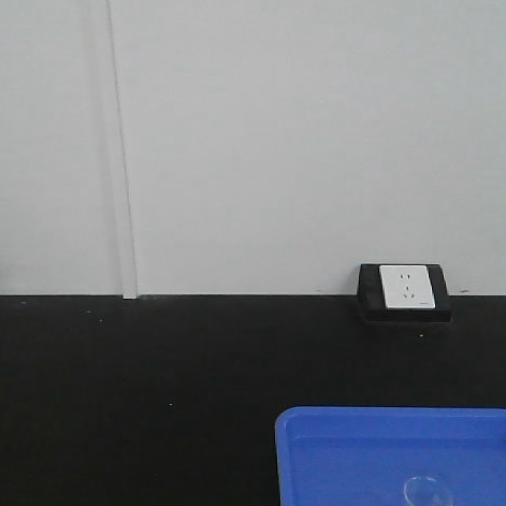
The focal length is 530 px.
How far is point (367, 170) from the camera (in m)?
0.914
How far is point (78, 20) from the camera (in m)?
0.822
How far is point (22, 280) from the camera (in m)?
1.016
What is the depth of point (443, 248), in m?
0.986
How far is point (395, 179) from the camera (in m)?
0.924
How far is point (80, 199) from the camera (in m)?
0.939
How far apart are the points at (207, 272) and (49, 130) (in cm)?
37.3
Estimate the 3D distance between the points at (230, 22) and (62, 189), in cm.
40.6
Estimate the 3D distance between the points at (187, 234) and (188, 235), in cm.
0.3
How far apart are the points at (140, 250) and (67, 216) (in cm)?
14.4
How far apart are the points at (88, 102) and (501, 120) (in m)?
0.688
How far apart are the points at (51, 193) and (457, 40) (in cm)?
72.4
